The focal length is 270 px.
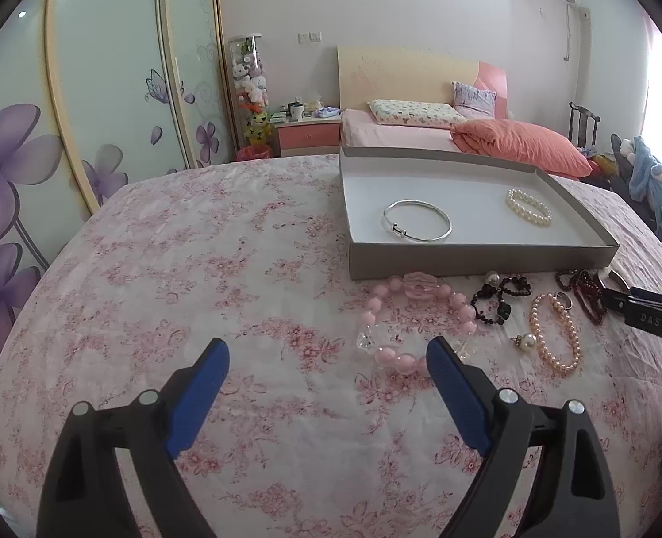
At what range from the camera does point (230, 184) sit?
0.34m

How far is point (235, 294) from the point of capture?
19.7cm

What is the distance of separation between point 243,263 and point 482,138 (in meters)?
1.29

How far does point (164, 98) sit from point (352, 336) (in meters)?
1.46

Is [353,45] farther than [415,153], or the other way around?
[353,45]

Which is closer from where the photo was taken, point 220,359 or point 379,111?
point 220,359

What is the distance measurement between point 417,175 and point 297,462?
33.6 centimetres

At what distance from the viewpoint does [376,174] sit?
12.92 inches

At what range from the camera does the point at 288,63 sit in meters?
1.62

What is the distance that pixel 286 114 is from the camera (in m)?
1.75

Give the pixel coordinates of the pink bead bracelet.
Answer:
(412, 322)

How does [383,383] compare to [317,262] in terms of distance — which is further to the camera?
[317,262]

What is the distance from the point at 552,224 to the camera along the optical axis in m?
0.26

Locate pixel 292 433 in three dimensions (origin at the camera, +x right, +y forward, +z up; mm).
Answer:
(-20, 124, -87)

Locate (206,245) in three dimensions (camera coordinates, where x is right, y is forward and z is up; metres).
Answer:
(-0.120, 0.243, 0.023)

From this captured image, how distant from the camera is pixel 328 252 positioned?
0.23 m

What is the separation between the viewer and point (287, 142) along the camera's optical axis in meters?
1.76

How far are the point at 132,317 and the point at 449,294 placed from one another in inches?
9.93
